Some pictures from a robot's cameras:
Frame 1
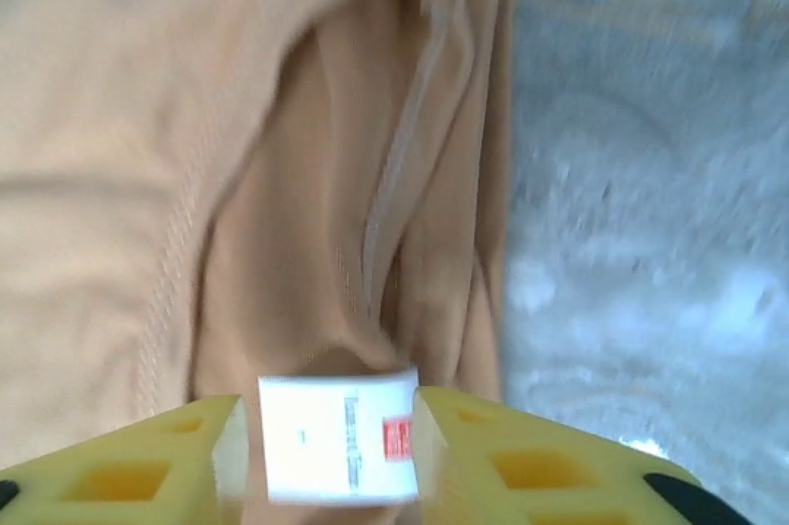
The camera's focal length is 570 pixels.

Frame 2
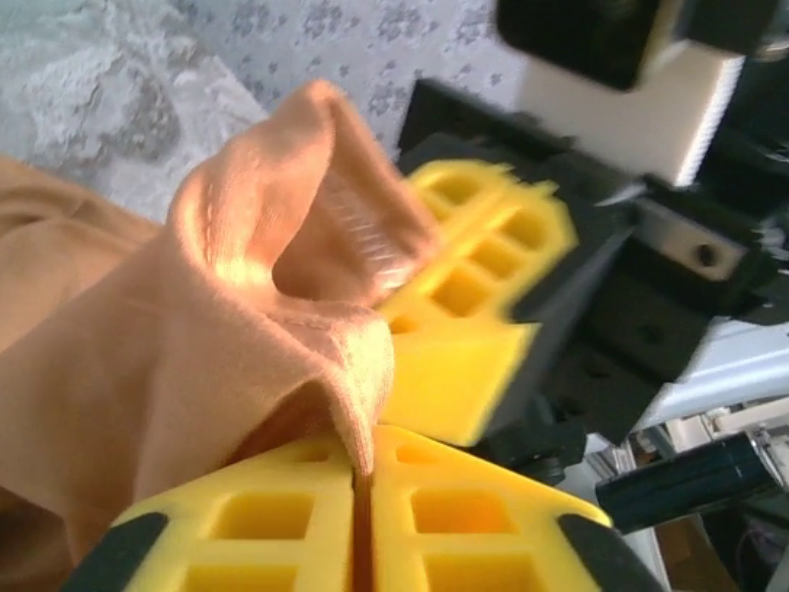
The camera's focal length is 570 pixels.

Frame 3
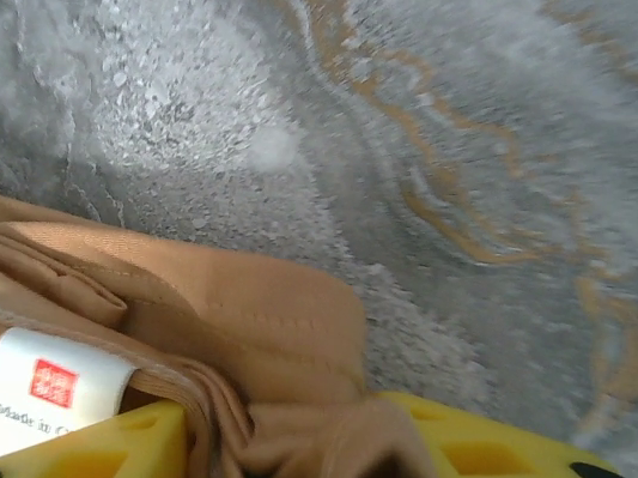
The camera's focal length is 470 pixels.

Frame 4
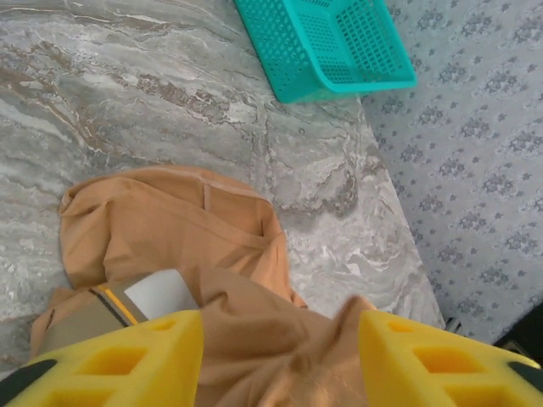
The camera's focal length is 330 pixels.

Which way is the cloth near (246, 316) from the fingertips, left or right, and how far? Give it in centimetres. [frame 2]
1.7 centimeters to the left
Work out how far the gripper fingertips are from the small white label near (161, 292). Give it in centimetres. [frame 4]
19.8 centimeters
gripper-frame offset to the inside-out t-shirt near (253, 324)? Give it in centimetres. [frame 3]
0.6 centimeters to the left, 1.4 centimeters up and 1.2 centimeters forward
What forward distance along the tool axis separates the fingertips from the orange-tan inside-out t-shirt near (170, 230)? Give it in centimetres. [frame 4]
22.0 centimeters
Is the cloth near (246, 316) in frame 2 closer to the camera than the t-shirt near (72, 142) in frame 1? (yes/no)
yes
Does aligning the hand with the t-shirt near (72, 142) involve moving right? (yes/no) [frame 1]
no
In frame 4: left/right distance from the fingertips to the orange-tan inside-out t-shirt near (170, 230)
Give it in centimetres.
11.0 centimeters to the left
